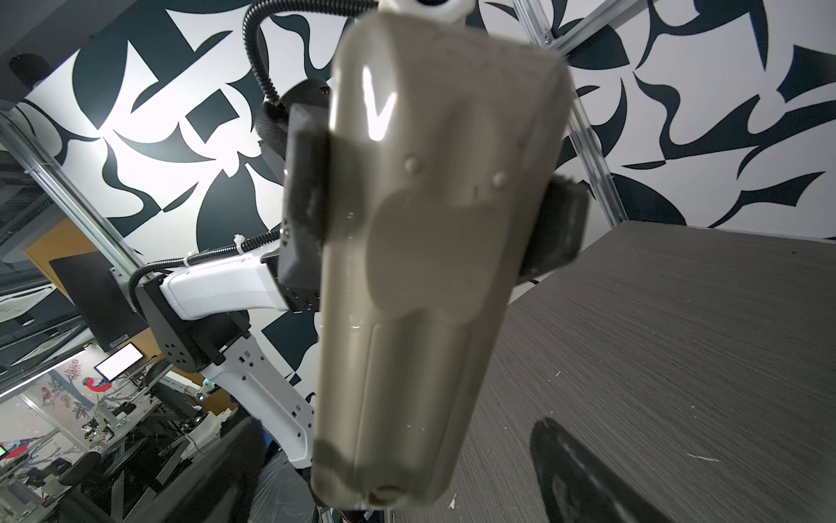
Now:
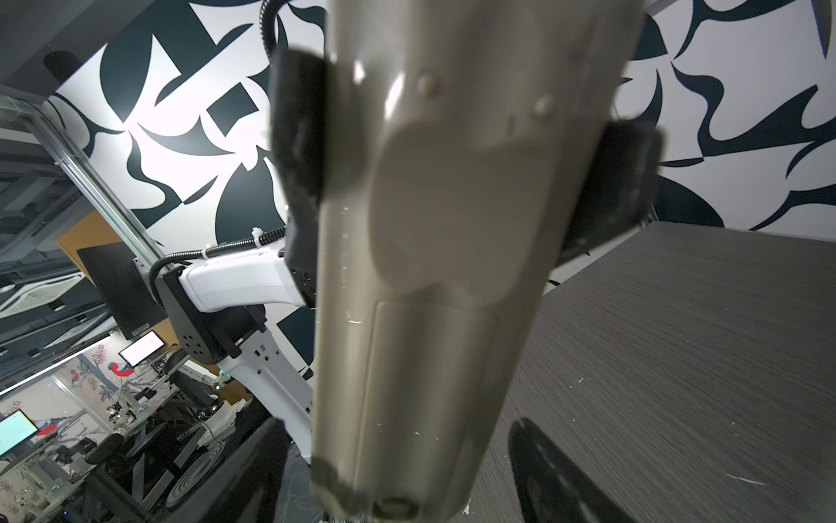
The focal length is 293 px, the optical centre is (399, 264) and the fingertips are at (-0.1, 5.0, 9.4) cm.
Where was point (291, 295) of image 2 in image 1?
[275, 300]
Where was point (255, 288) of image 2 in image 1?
[238, 294]
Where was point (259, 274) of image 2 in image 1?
[242, 280]
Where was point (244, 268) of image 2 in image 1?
[227, 275]
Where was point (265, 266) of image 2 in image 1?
[248, 272]
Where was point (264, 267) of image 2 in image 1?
[247, 273]
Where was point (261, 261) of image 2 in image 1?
[244, 267]
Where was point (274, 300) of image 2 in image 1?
[258, 305]
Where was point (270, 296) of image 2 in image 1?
[254, 302]
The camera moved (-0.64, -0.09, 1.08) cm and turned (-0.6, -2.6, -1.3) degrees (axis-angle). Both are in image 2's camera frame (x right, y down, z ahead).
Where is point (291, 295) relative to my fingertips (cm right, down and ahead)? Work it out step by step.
Same point in image 1: (275, 300)
Lens distortion: small
Corrected for the turn = (275, 300) rotated by (0.6, 2.6, 1.3) degrees = (290, 294)
Shift in x = 290 - 291 = -1 px, too small to triangulate
Depth ≈ 29.3 cm
Right of the camera ≈ -10.7 cm
Down from the camera ≈ 2.8 cm
From the fingertips = (right, down, depth) - fingertips = (-10.7, 2.8, 29.3) - (-0.1, 5.0, 9.4) = (-10.6, -2.2, 19.9) cm
Would closing now pinch that exact spot? no
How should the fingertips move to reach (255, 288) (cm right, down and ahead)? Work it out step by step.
Same point in image 1: (238, 294)
Lens distortion: small
Corrected for the turn = (238, 294) rotated by (0.6, 2.6, 1.3) degrees = (254, 287)
Shift in x = 254 - 255 = -1 px, too small to triangulate
Depth ≈ 31.1 cm
Right of the camera = (x - centre x) * depth / focal length = (255 - 399) * 31.1 / 293 = -15.3 cm
Down from the camera = (y - centre y) * depth / focal length = (288 - 264) * 31.1 / 293 = 2.5 cm
From the fingertips = (right, down, depth) - fingertips = (-15.3, 2.5, 31.1) - (-0.1, 5.0, 9.4) = (-15.2, -2.5, 21.7) cm
Would closing now pinch that exact spot? no
